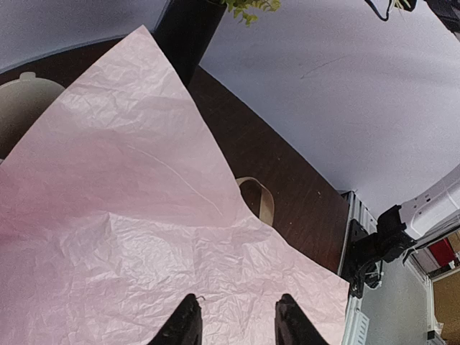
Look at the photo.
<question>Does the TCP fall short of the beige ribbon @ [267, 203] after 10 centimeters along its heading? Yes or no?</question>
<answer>Yes</answer>
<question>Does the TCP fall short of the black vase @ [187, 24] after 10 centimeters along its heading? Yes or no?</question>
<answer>Yes</answer>
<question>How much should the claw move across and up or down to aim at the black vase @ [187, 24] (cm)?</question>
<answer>6.8 centimeters left and 16.3 centimeters up should do it.</answer>
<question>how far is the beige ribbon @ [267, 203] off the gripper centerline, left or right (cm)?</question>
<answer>Roughly 5.1 centimeters right.</answer>
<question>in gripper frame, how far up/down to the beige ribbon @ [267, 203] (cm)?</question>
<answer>In the end effector's frame, the vertical correction needed to align with the beige ribbon @ [267, 203] is 12.1 centimeters down.</answer>
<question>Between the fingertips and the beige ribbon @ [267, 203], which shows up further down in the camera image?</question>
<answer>The fingertips are further down in the camera image.</answer>
